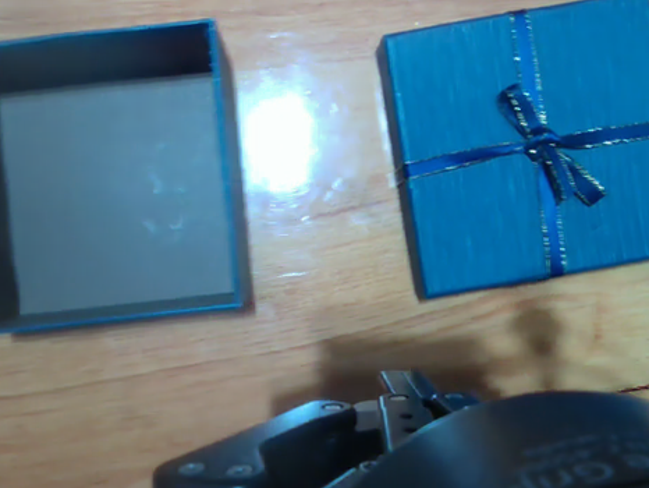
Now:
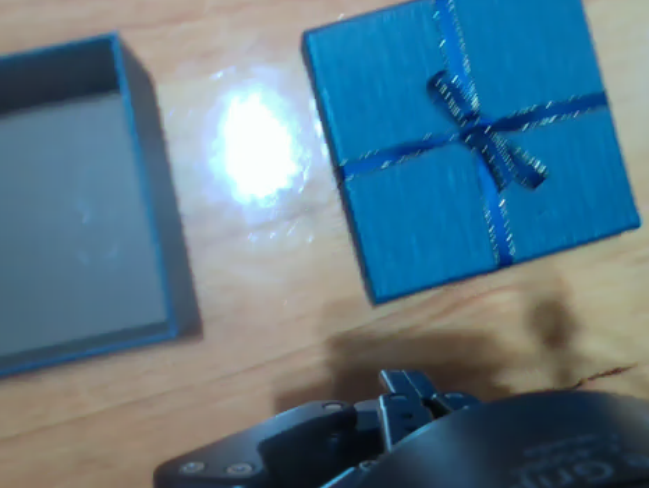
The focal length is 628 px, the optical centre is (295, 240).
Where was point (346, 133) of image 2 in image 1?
[414, 134]
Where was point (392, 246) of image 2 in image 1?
[447, 246]
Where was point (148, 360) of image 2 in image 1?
[200, 330]
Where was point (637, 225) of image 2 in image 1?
out of view
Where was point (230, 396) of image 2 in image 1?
[274, 373]
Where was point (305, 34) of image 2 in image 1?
[385, 37]
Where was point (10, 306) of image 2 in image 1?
[77, 265]
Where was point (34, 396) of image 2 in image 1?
[90, 352]
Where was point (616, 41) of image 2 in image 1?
out of view
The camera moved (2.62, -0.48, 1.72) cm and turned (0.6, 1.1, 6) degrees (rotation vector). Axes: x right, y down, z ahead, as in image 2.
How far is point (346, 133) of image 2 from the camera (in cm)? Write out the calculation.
In image 1: (414, 134)
Lens distortion: small
Without the rotation = (414, 134) rotated by (-0.6, -1.1, -6) degrees = (390, 130)
Disparity in x = 390 - 346 = 44 px
Pixels from centre = 390 - 295 = 95 px
Depth = (focal length · move right - pixels from centre · move ahead) / disparity = (628 · 2.62 - 95 · 1.72) / 44 = (1645.36 - 163.4) / 44 = 1481.96 / 44 = 33.7 cm
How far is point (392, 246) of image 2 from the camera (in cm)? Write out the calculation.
In image 1: (447, 246)
Lens distortion: small
Without the rotation = (447, 246) rotated by (-0.6, -1.1, -6) degrees = (434, 237)
Disparity in x = 434 - 392 = 42 px
Pixels from centre = 434 - 295 = 139 px
Depth = (focal length · move right - pixels from centre · move ahead) / disparity = (628 · 2.62 - 139 · 1.72) / 42 = (1645.36 - 239.08) / 42 = 1406.28 / 42 = 33.5 cm
